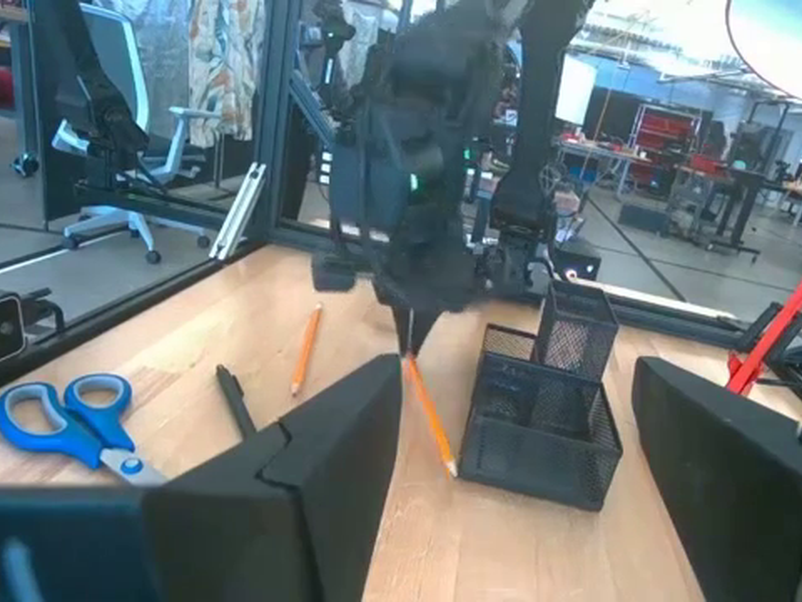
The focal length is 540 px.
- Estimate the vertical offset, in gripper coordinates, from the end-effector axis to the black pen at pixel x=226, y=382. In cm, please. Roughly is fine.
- The gripper's vertical error to the black pen at pixel x=226, y=382, expressed in its own frame, is 16 cm down.
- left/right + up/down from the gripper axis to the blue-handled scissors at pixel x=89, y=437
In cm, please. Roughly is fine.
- The gripper should go 25 cm left and 15 cm down.
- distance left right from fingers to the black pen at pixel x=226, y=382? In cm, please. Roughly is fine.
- 20 cm left, approximately.
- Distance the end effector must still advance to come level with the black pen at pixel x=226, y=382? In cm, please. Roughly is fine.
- 28 cm from the fingertips.
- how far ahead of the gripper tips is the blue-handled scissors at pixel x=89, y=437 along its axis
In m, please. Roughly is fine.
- It's 0.19 m.
